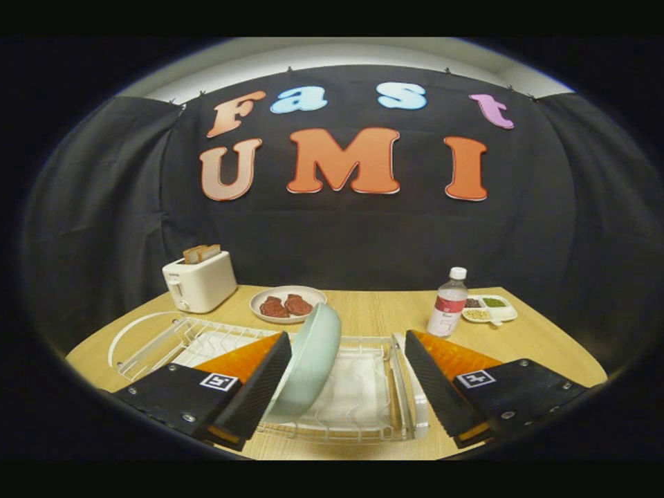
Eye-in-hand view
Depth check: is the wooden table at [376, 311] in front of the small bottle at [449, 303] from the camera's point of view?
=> no
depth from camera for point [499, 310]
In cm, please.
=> approx. 45.1 cm
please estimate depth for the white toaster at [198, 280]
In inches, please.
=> approx. 19.2 in
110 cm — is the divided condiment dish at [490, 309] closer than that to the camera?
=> yes
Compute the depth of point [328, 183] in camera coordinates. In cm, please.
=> approx. 68.8 cm
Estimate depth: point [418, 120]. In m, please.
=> approx. 0.583 m
